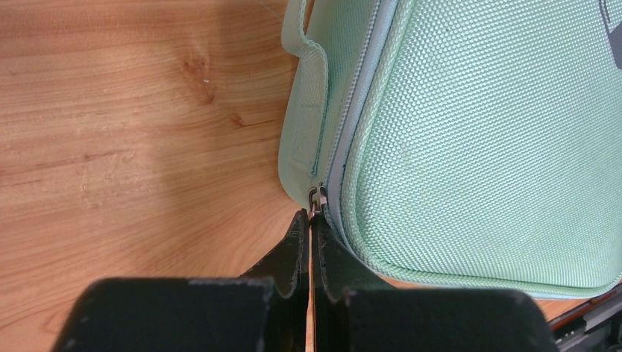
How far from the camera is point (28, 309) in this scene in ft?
0.530

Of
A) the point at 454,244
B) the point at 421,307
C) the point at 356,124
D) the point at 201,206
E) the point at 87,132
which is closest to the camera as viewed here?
the point at 421,307

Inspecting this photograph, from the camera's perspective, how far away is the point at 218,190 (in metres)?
0.186

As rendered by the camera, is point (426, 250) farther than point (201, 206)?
No

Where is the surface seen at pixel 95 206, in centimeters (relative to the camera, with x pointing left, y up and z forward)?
(11.0, -1.5, 16.4)

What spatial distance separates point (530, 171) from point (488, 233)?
0.114 feet

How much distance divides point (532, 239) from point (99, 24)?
0.231 metres

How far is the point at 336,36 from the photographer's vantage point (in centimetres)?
12.1

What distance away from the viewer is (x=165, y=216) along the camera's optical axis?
17.8 cm

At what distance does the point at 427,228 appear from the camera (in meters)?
0.126

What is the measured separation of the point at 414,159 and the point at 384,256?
3.8 cm

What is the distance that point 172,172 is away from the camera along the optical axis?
17.5 centimetres

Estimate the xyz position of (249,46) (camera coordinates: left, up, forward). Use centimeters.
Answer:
(3.4, 7.1, 17.8)

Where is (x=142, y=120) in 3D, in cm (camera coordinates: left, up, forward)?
(8.6, 2.8, 16.6)

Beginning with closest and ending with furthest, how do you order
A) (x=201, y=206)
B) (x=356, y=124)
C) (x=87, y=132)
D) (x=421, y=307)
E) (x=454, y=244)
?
1. (x=421, y=307)
2. (x=356, y=124)
3. (x=454, y=244)
4. (x=87, y=132)
5. (x=201, y=206)

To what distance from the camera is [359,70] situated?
0.109m

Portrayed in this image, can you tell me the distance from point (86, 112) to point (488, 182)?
188 millimetres

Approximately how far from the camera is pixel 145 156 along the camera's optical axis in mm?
169

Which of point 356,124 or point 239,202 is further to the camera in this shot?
point 239,202

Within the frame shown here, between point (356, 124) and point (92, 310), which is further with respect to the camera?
point (356, 124)

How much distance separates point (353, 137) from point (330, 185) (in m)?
0.019

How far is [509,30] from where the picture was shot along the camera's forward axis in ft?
0.407

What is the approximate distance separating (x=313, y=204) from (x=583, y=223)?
15.5 cm
